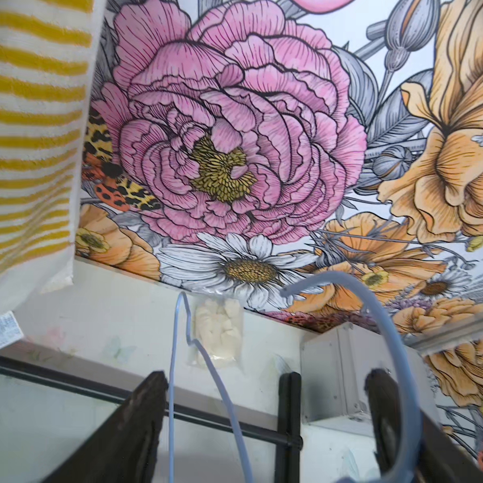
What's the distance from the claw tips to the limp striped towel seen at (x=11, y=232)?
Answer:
8.9 inches.
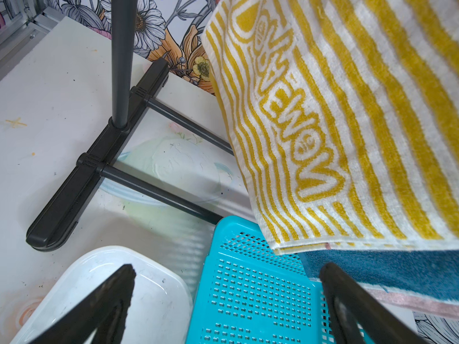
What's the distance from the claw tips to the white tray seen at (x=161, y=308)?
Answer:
10.7 inches.
